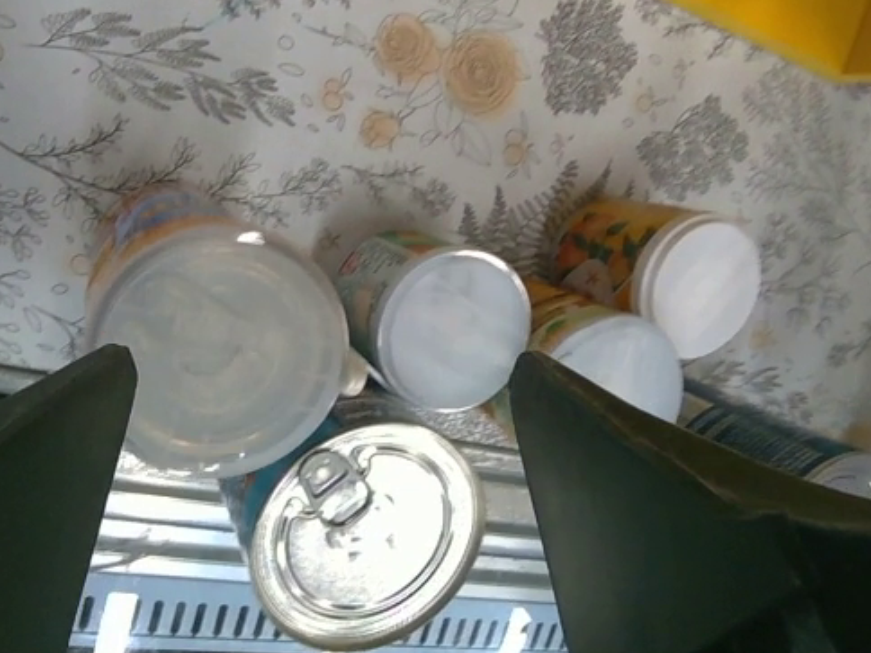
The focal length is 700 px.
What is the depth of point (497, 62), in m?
0.333
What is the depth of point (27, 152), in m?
0.279
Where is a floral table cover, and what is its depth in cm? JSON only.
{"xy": [9, 35], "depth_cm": 26.8}
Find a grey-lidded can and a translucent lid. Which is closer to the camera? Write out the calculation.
Grey-lidded can: at (369, 529), depth ~ 23.9 cm
Translucent lid: at (233, 328), depth ~ 17.6 cm
Depths: 17.6 < 23.9
Answer: translucent lid
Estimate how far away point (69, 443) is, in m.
0.118
